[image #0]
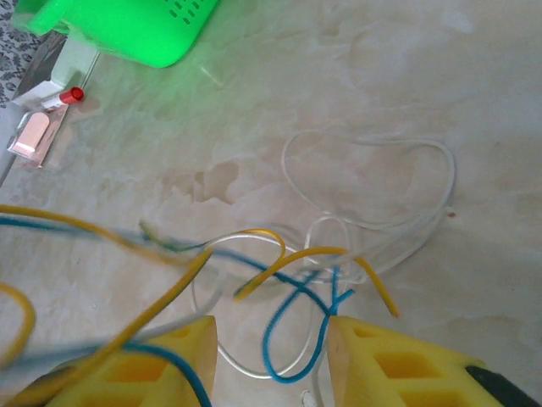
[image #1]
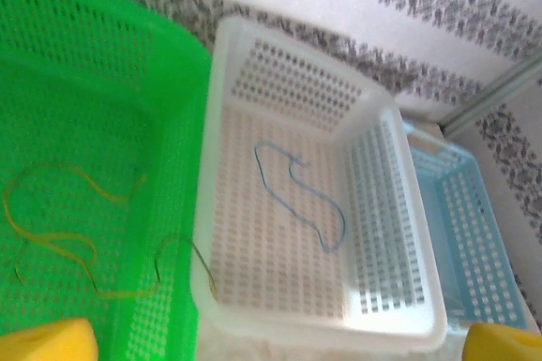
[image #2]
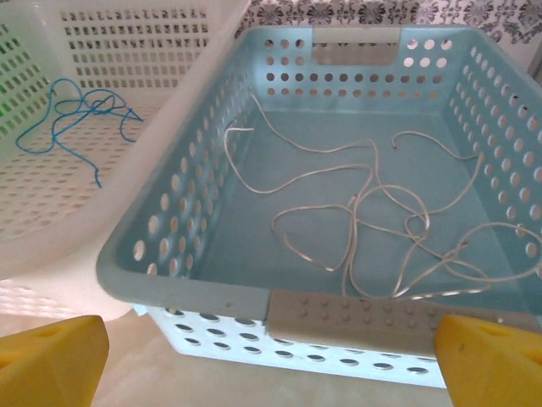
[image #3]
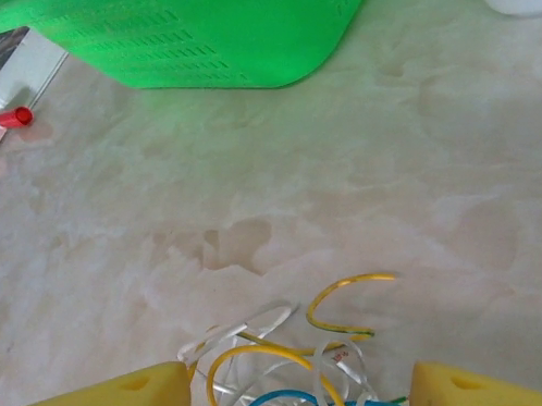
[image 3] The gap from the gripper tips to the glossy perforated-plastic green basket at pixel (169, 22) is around 16.4cm.
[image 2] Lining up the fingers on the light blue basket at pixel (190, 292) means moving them 2.7cm left and 0.0cm up.
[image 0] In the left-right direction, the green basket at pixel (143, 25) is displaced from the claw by 9.5cm left.
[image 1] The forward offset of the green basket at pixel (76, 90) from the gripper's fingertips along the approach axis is 32.5cm.
